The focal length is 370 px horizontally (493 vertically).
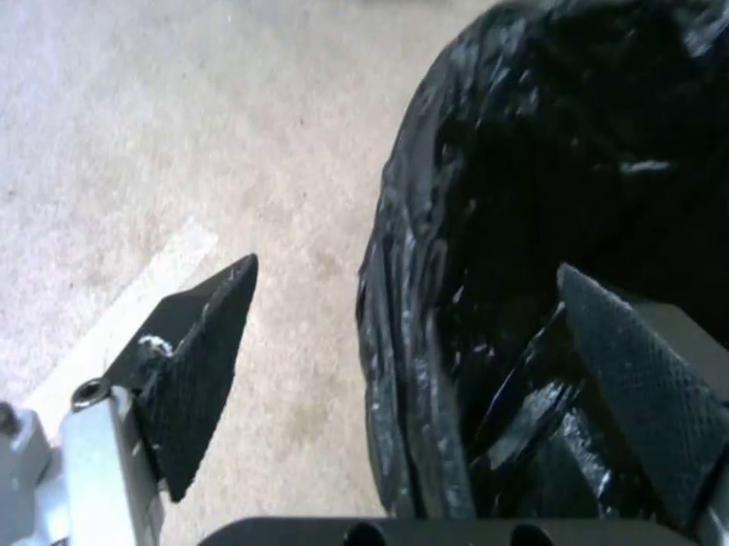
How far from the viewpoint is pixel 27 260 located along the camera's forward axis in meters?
0.397

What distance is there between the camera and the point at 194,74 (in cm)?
49.3

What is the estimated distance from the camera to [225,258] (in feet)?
1.303

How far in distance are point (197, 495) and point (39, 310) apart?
227 mm

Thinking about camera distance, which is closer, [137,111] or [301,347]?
[301,347]

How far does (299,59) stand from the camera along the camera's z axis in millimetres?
501

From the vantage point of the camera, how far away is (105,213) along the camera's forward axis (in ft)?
1.369

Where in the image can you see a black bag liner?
[532,152]

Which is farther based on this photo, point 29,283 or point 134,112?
point 134,112

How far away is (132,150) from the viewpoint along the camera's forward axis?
449 mm

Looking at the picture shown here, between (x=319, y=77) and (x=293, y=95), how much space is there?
1.58 inches

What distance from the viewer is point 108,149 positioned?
0.450 m

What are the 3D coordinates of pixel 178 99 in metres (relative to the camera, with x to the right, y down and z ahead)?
(-0.241, -0.173, 0.478)

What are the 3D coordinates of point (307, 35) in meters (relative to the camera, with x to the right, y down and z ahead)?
(-0.080, -0.255, 0.518)

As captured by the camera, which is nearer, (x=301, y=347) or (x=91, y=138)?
(x=301, y=347)

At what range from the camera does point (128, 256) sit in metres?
0.397

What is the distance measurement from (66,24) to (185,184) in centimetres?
31.3

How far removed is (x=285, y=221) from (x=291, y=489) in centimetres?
20.6
